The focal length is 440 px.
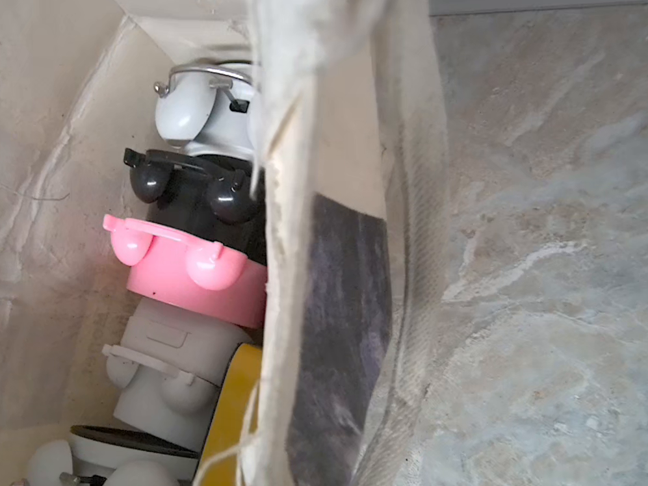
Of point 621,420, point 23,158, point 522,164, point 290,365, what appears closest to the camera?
point 290,365

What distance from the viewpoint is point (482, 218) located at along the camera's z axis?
33.0 cm

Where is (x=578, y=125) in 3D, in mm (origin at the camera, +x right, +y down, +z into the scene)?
(167, -71, 328)

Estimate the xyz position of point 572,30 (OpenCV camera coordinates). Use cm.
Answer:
(17.1, -13.8, 34.7)

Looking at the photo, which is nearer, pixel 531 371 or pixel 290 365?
pixel 290 365

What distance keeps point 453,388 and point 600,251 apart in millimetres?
122

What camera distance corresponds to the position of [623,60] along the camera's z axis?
0.33 meters

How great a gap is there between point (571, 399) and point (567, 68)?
21.1 cm

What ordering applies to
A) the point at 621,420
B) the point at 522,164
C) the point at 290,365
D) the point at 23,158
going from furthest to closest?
the point at 522,164
the point at 621,420
the point at 23,158
the point at 290,365

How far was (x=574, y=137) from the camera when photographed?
326mm

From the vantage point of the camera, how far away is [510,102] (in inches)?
13.65

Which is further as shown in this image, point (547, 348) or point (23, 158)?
point (547, 348)

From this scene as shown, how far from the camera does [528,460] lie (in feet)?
0.92

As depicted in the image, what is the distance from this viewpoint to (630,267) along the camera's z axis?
29.4 centimetres

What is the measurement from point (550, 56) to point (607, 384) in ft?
0.70

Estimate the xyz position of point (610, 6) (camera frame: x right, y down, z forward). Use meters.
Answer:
(0.192, -0.149, 0.343)

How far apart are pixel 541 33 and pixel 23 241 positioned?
0.38m

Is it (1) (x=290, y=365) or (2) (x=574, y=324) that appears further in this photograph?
(2) (x=574, y=324)

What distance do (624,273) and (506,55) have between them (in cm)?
16.8

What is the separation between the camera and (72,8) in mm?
213

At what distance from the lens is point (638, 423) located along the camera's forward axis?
0.27 metres

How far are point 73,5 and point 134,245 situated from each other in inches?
4.61

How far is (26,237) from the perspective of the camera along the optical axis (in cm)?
23.1
